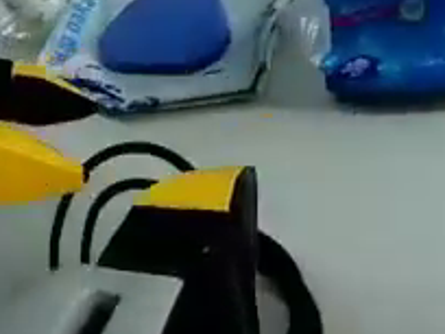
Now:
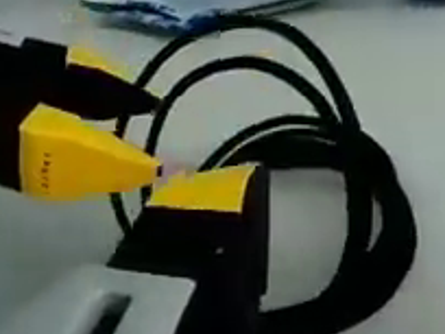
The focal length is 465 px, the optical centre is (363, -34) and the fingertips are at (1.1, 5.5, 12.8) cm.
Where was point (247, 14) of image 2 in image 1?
[181, 105]
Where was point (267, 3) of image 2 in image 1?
[199, 96]
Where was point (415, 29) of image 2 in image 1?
[342, 137]
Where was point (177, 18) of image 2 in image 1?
[121, 99]
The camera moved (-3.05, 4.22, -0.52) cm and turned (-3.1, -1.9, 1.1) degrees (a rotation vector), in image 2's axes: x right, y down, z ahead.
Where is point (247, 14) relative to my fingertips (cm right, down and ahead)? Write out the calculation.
In image 1: (181, 105)
Lens distortion: too large to triangulate
Depth ~ 27.1 cm
Right of the camera ~ -6.9 cm
Down from the camera ~ 2.9 cm
Offset = (right, down, depth) - fingertips = (-6.9, 2.9, 27.1) - (1.1, 5.5, 12.8) = (-8.0, -2.6, 14.3) cm
Would the fingertips close on that exact spot? no
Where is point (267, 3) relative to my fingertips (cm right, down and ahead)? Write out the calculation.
In image 1: (199, 96)
Lens distortion: too large to triangulate
Depth ~ 27.0 cm
Right of the camera = (x - centre x) * depth / focal length = (267 - 363) * 27.0 / 465 = -5.6 cm
Down from the camera = (y - centre y) * depth / focal length = (3 - (-34)) * 27.0 / 465 = 2.1 cm
Offset = (right, down, depth) - fingertips = (-5.6, 2.1, 27.0) - (1.1, 5.5, 12.8) = (-6.7, -3.4, 14.2) cm
Would the fingertips close on that exact spot? no
